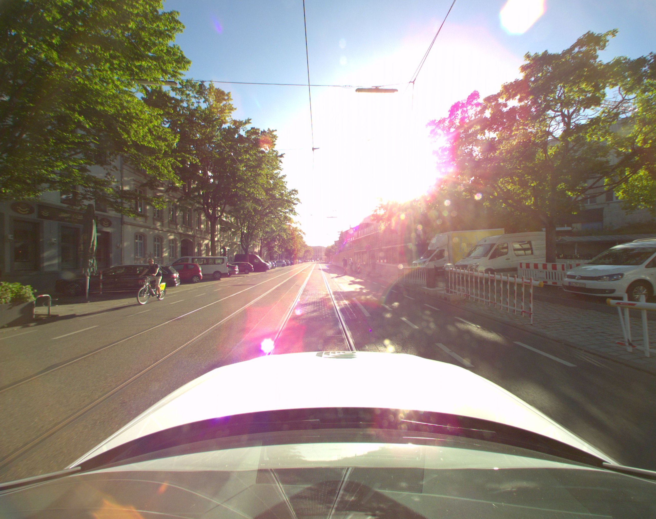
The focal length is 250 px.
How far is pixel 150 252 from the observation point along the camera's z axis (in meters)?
21.4

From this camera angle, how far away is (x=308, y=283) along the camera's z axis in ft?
51.4

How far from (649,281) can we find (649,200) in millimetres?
15351

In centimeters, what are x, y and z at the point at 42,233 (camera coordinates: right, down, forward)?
(-1526, -129, 1292)

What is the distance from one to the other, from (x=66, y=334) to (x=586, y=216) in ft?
180

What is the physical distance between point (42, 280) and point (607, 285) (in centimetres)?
2390

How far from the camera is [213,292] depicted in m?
12.5

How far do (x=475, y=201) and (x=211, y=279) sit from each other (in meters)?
24.9

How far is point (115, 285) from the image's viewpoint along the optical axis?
12062 mm

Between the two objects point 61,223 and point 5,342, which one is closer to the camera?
point 5,342

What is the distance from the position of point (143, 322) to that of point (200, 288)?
360 inches

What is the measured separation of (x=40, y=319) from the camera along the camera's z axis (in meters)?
7.03

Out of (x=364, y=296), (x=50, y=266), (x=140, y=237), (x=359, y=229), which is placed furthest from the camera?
(x=359, y=229)

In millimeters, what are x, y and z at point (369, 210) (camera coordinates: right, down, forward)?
(4022, -5126, 26639)

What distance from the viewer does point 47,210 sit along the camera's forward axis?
1315 cm

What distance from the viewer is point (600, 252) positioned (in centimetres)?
841

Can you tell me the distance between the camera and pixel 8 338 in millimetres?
5283

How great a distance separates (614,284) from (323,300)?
8768 mm

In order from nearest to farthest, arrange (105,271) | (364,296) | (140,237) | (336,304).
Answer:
1. (336,304)
2. (364,296)
3. (105,271)
4. (140,237)

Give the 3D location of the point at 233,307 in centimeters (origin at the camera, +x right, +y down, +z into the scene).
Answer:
(-330, 162, 818)

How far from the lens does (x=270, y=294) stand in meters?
10.9

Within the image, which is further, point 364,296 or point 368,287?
point 368,287

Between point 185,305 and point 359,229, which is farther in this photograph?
point 359,229
